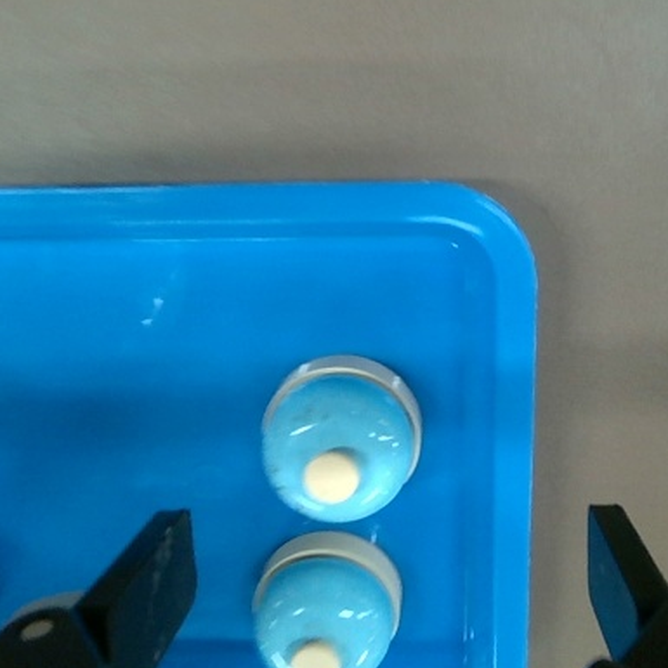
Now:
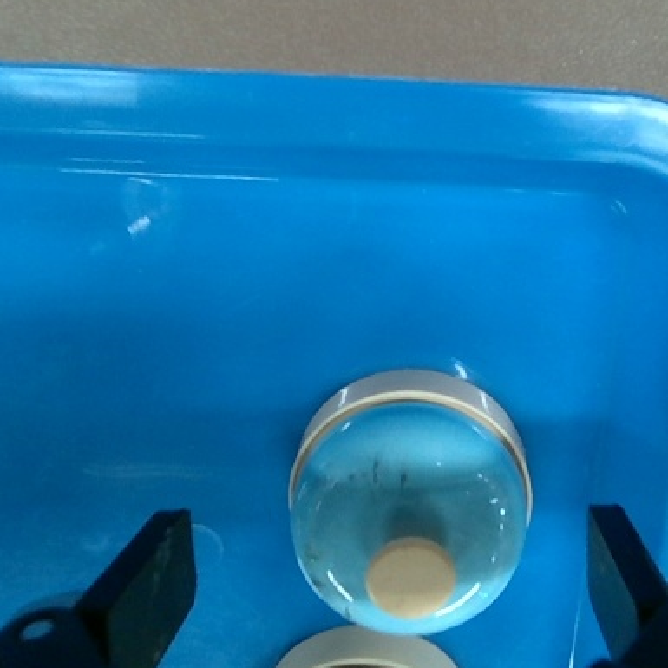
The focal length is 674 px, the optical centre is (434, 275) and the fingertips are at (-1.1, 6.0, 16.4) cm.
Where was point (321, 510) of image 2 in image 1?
[279, 441]
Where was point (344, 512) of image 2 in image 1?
[292, 441]
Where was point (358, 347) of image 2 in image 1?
[304, 341]
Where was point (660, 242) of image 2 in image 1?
[478, 268]
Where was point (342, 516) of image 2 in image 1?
[291, 443]
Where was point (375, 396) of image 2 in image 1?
[313, 371]
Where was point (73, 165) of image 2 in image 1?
[121, 238]
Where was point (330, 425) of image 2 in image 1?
[286, 389]
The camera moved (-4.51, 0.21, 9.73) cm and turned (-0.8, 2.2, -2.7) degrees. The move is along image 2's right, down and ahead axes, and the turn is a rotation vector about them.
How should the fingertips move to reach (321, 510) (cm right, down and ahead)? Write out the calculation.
Same point in image 1: (279, 441)
Lens distortion: small
Without the rotation = (279, 441) rotated by (0.8, -2.2, 2.7) degrees = (245, 425)
Shift in y = 425 − 510 = -85 px
Pixels from centre = 425 − 275 = 150 px
Depth = (focal length × move down − pixels from centre × move ahead) / shift = (674 × 0.21 − 150 × 9.73) / (-85) = (141.54 − 1459.5) / (-85) = -1317.96 / (-85) = 15.5 cm
Right of the camera = (x − centre x) × depth / focal length = (321 − 434) × 15.5 / 674 = -2.6 cm
Down from the camera = (y − centre y) × depth / focal length = (510 − 275) × 15.5 / 674 = 5.4 cm
From the fingertips = (right, down, depth) − fingertips = (-2.6, 5.4, 15.5) − (-1.1, 6.0, 16.4) = (-1.5, -0.6, -0.9) cm
Is that point where the fingertips would close? yes
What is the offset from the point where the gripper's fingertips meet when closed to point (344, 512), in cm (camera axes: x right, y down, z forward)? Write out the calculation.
Same point in image 1: (292, 441)
Lens distortion: small
Without the rotation = (292, 441) rotated by (0.8, -2.2, 2.7) degrees = (258, 425)
Shift in y = 425 − 512 = -87 px
Pixels from centre = 425 − 275 = 150 px
Depth = (focal length × move down − pixels from centre × move ahead) / shift = (674 × 0.21 − 150 × 9.73) / (-87) = (141.54 − 1459.5) / (-87) = -1317.96 / (-87) = 15.1 cm
Right of the camera = (x − centre x) × depth / focal length = (344 − 434) × 15.1 / 674 = -2.0 cm
Down from the camera = (y − centre y) × depth / focal length = (512 − 275) × 15.1 / 674 = 5.3 cm
From the fingertips = (right, down, depth) − fingertips = (-2.0, 5.3, 15.1) − (-1.1, 6.0, 16.4) = (-0.9, -0.7, -1.3) cm
Is that point where the fingertips would close? yes
